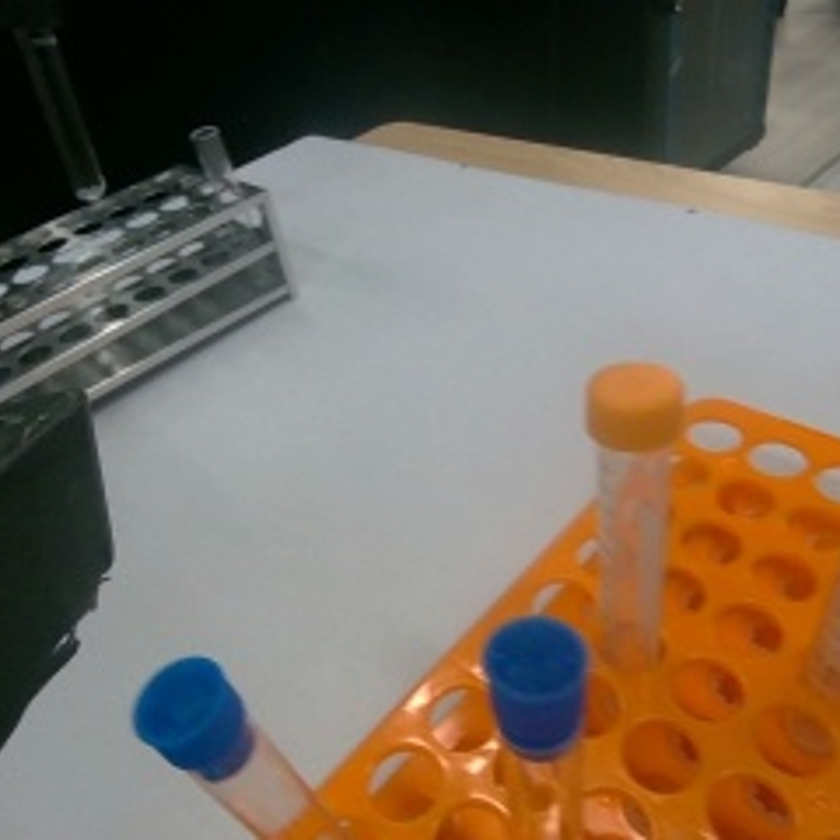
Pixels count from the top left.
How far should the jaws open to grab the blue cap at <537, 652>? (in cm)
1.3
How far does the camera sit from the blue cap at <537, 652>? (in cm)
11.9
Guess the length of the blue cap at <537, 652>. (in cm)
2.1
